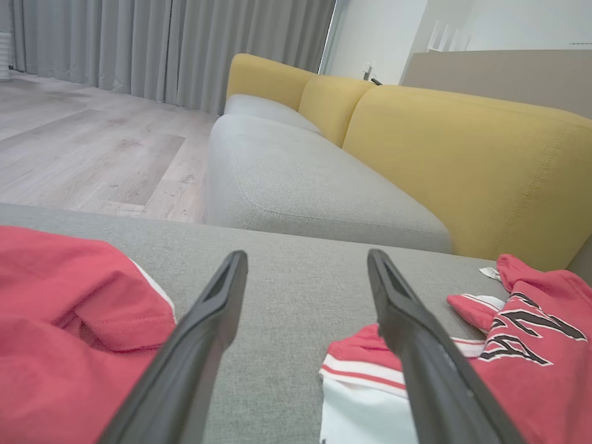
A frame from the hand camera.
Between the yellow backrest at 465,154 and pixel 204,20, how far is it?
approximately 3183 millimeters
For the log: distance between pixel 220,112 and pixel 20,271?
approximately 3513 millimeters
Depth reading at the yellow backrest at 465,154?
approximately 813 millimeters
